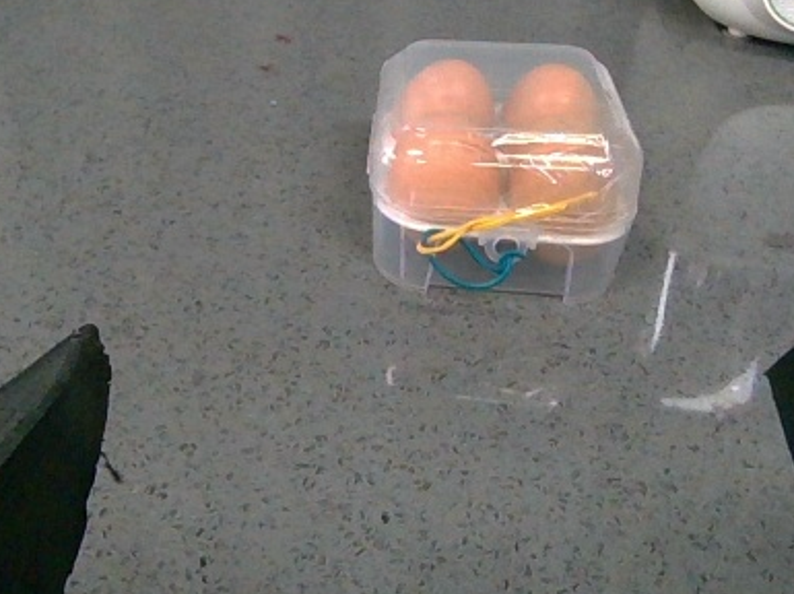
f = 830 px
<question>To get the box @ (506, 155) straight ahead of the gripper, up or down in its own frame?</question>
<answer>down</answer>
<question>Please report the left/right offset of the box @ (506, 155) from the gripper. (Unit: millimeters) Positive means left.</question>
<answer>-42</answer>
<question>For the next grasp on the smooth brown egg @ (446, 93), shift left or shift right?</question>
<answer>right</answer>
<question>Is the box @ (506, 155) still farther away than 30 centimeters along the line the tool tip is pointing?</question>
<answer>no</answer>
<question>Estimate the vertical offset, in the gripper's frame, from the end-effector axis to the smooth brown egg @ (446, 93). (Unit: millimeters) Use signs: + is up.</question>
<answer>-65</answer>
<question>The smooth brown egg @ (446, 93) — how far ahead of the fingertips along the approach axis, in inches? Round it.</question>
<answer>9</answer>
